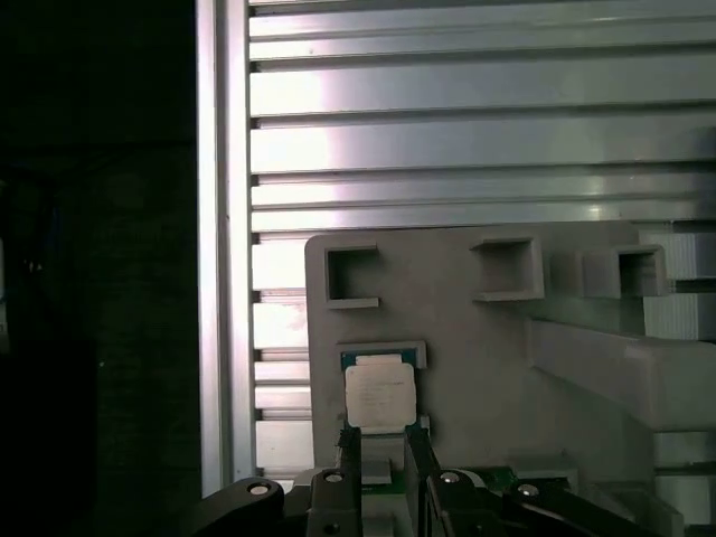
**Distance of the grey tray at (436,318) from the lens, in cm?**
28.9 cm.

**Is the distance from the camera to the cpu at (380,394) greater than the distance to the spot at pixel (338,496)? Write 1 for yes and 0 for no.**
1

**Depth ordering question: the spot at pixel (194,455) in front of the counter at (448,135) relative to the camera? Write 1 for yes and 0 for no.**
0

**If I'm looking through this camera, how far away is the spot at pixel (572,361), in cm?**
22.4 cm.

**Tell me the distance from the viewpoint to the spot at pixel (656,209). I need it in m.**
0.290 m.

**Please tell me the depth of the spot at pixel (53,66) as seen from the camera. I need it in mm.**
1181 mm.

